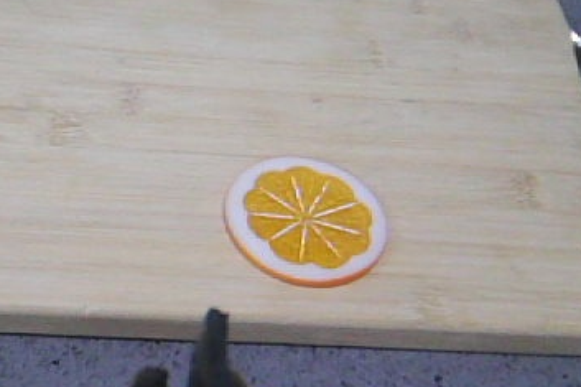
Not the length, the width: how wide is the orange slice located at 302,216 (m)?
0.058 metres
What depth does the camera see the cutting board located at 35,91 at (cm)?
32.0 centimetres
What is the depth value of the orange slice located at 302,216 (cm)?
28.7 centimetres
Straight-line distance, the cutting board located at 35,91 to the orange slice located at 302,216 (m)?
0.118 metres
